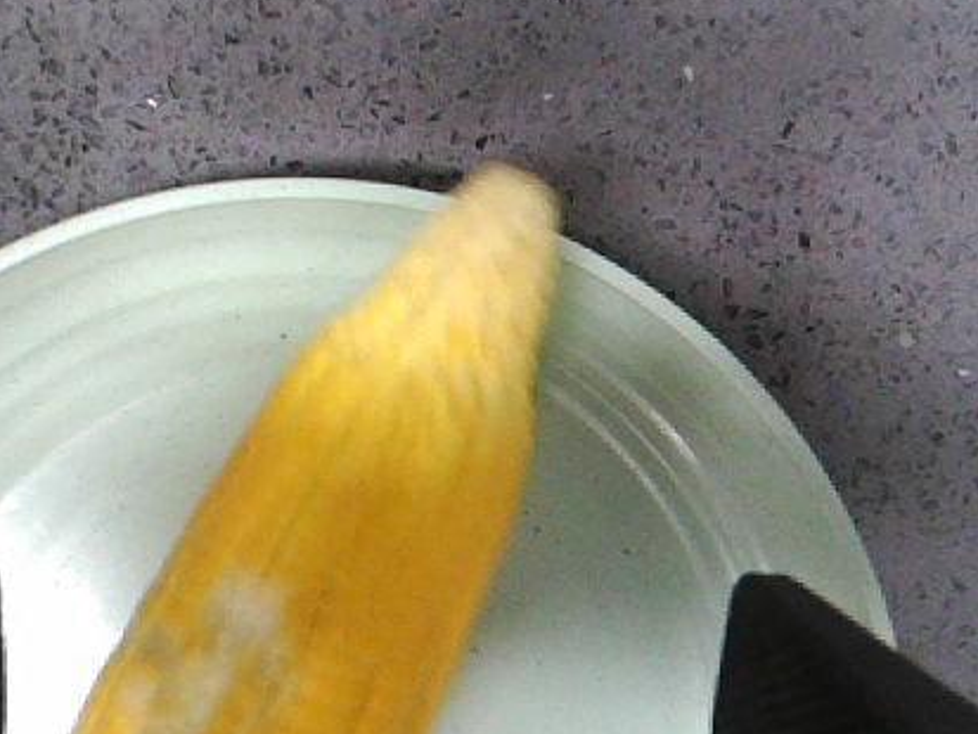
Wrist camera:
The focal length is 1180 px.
Is the pale green plate at x=34, y=422 on the gripper's right or left side?
left

fingertips to the pale green plate at x=34, y=422, forward component along the gripper's axis only? (Unit: mm) Roughly is fine.
78 millimetres

